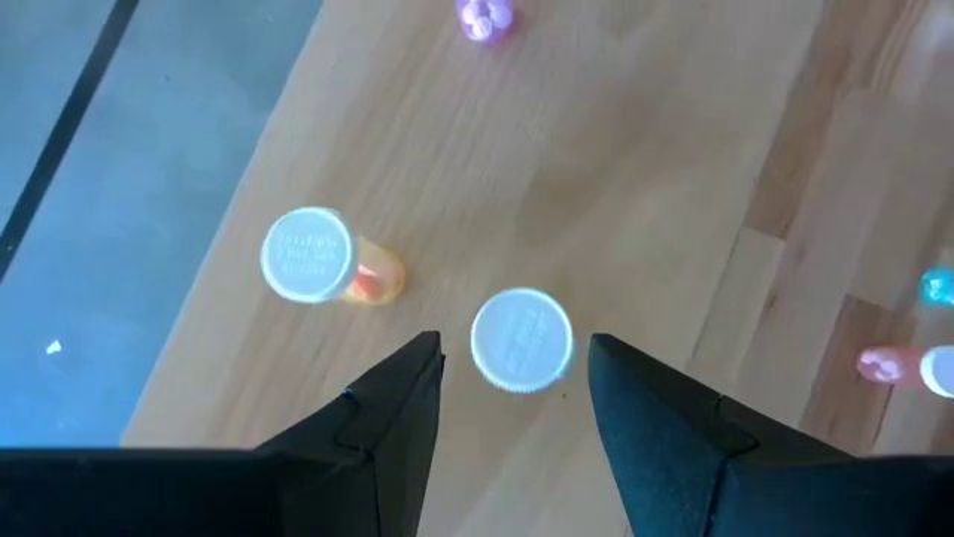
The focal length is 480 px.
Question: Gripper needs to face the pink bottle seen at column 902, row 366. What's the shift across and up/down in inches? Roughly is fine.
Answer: 10 inches to the right and 4 inches down

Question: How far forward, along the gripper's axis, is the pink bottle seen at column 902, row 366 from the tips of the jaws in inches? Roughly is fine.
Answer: roughly 6 inches

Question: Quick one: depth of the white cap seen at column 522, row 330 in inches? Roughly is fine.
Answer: roughly 5 inches

